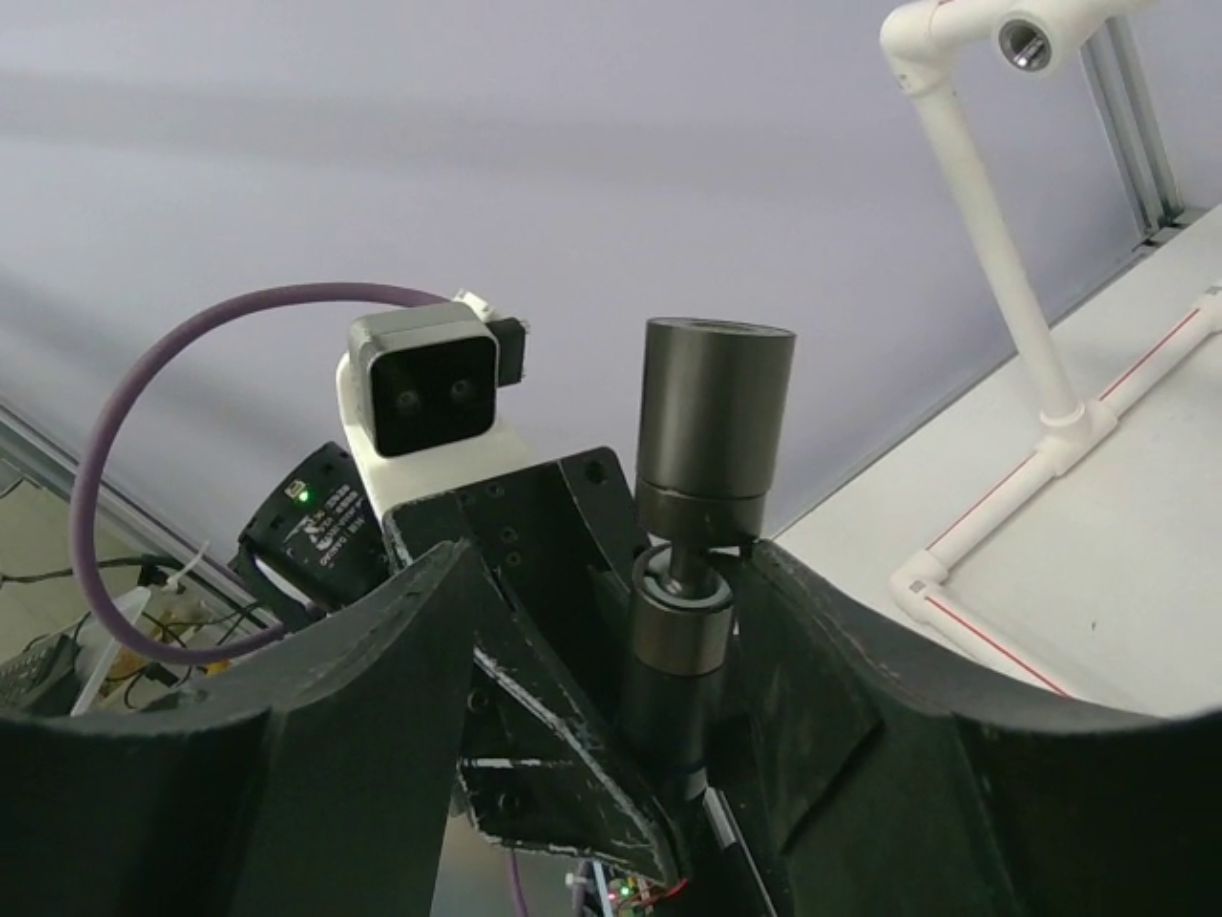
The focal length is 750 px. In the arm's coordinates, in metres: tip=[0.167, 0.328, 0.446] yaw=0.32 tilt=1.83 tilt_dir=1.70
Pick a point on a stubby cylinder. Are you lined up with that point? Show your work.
Stubby cylinder: pixel (715, 386)
Spot straight below the gripper: (636, 588)
Offset right in the image ≈ 0.037 m
Offset up in the image ≈ -0.002 m
Image right, in the arm's axes = (cos(yaw), sin(yaw)) = (cos(0.32), sin(0.32)) = (0.949, 0.315)
Image up, in the arm's axes = (-sin(yaw), cos(yaw)) = (-0.315, 0.949)
Move = offset right · image right + offset up · image up = 0.037 · (0.949, 0.315) + (-0.002) · (-0.315, 0.949) = (0.036, 0.010) m
New position = tip + move = (0.167, 0.328) + (0.036, 0.010) = (0.203, 0.338) m
Length of the move = √(0.036² + 0.010²) = 0.037 m
Lined up (within 0.02 m)? 0.037 ≥ 0.02, so no
